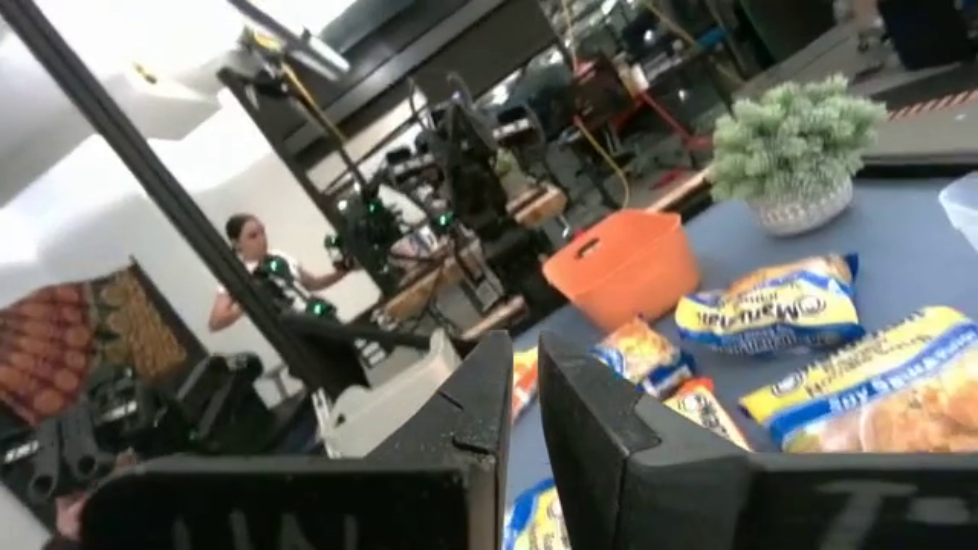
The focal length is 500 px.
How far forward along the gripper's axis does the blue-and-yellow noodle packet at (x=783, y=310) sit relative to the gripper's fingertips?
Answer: about 228 mm
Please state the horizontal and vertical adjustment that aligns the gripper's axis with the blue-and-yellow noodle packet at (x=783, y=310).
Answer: right: 203 mm; down: 96 mm
